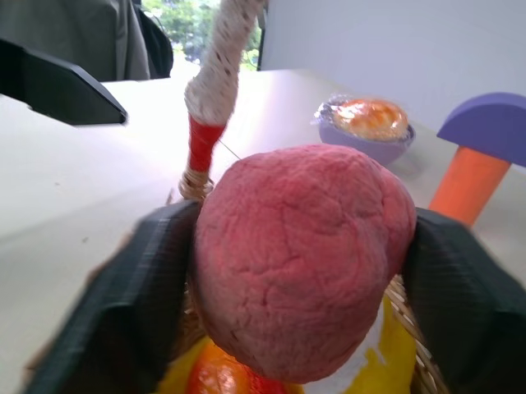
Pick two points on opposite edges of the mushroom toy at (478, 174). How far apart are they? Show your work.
Actual size ~ 13.7 cm
Opposite edges: (473, 223), (488, 94)
Apparent size = sqrt((488 - 473)**2 + (223 - 94)**2) = 130 px
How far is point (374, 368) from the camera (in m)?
0.164
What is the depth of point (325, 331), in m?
0.066
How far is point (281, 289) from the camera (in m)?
0.065
